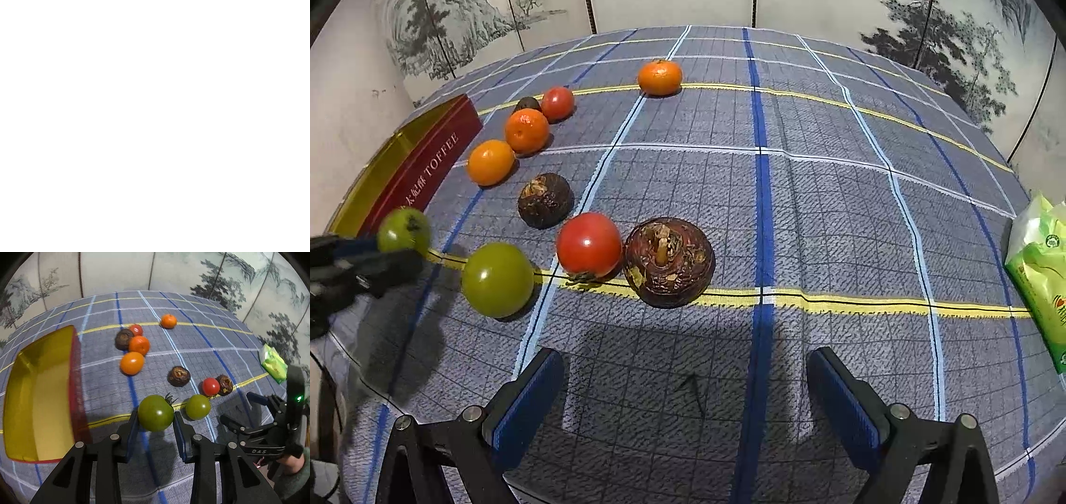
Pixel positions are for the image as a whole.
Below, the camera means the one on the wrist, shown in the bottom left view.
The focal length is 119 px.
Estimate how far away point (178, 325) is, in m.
0.296
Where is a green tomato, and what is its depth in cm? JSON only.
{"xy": [155, 413], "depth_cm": 10.4}
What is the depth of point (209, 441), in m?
0.068
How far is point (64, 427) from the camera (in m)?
0.129
